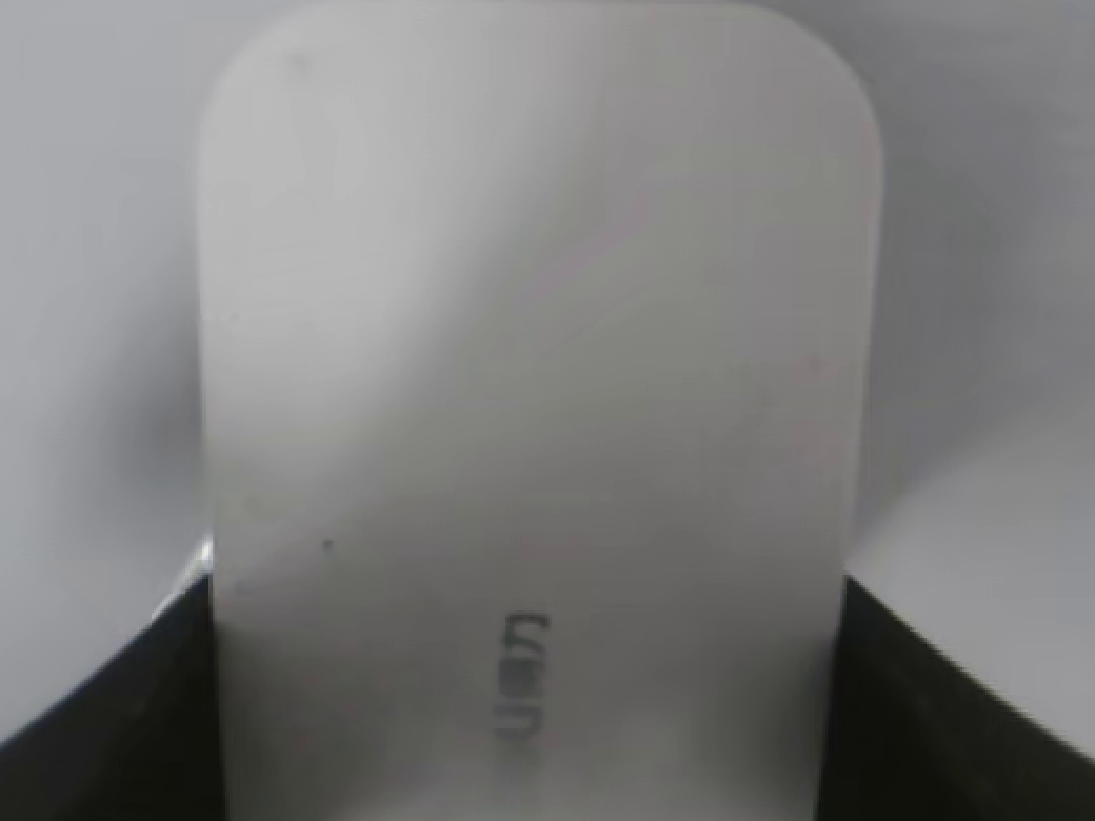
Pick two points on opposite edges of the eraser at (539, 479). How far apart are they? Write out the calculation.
Real size ~ 6.0 cm
Edges: (209, 479), (855, 479)
Size in pixels = 855 - 209 = 646 px
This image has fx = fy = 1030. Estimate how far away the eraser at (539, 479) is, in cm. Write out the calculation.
Distance from the camera = focal length * real size / size in pixels = 1030 * 6.0 / 646 = 9.6 cm
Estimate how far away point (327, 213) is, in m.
0.091
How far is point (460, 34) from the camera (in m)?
0.088
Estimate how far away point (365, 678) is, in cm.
9.9
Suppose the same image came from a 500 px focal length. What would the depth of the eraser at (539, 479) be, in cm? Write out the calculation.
Distance from the camera = focal length * real size / size in pixels = 500 * 6.0 / 646 = 4.6 cm
